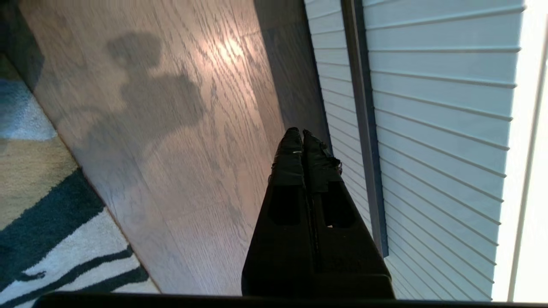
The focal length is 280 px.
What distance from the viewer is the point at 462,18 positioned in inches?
7.33

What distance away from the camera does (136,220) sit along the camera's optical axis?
0.562 metres

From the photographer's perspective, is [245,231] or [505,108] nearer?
[505,108]

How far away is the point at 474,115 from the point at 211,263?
23.88 inches

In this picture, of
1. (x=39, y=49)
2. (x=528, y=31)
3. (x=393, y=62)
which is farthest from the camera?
(x=39, y=49)

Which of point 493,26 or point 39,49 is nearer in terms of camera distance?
point 493,26

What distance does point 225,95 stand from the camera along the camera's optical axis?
527 mm

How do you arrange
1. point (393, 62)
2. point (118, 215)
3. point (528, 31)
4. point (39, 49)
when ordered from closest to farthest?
point (528, 31) < point (393, 62) < point (39, 49) < point (118, 215)

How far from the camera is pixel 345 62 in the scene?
333 mm

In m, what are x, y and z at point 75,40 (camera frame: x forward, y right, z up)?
(0.436, -0.318, 0.183)

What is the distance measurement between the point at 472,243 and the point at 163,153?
0.493 meters

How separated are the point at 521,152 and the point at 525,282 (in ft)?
0.460

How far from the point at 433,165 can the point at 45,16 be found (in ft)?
1.860

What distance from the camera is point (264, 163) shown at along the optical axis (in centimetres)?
59.7

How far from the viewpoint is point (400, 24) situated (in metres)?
0.237

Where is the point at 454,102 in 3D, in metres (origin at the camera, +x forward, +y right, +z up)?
(0.214, 0.139, 0.041)

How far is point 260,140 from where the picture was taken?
57.7 centimetres

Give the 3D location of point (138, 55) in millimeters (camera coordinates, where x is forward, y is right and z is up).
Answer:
(467, -232, 170)

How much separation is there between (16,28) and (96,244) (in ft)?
1.306

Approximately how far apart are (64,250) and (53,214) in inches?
3.25

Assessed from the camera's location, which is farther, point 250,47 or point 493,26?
point 250,47

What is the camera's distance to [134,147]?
1.685ft

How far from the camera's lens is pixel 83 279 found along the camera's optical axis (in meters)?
0.569
